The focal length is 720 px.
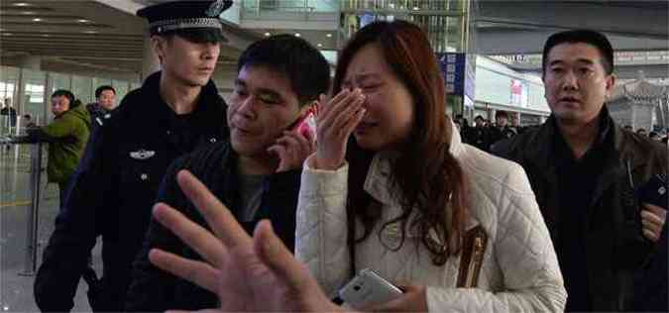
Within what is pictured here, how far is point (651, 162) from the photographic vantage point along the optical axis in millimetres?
2348

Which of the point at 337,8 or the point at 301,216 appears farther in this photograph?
the point at 337,8

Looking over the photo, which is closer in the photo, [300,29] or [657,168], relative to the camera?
[657,168]

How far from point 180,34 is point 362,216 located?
1.13 metres

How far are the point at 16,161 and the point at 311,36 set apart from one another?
29.6 feet

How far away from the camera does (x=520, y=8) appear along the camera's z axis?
85.9 ft

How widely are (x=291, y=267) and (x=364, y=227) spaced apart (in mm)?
669

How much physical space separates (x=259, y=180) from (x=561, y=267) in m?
1.08

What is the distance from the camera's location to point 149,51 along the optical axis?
72.7 feet

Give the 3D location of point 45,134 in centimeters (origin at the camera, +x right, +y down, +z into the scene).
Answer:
(-259, -20, 648)

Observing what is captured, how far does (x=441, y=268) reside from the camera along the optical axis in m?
1.39

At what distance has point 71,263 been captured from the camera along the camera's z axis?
2.03 meters

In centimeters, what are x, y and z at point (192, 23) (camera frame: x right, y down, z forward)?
(-45, -43, 232)

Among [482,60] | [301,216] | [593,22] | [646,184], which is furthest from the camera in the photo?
[482,60]

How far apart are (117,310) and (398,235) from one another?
110cm

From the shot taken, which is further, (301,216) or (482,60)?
(482,60)

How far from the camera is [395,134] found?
1423 millimetres

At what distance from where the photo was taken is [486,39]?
33.7m

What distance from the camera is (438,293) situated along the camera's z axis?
1.32 meters

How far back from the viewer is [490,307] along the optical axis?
136cm

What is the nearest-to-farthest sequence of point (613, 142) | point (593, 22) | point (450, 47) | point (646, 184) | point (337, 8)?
point (646, 184), point (613, 142), point (450, 47), point (337, 8), point (593, 22)

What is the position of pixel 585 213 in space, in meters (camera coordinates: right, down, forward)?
(0.80, 0.18, 2.29)

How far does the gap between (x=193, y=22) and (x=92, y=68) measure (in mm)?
40311
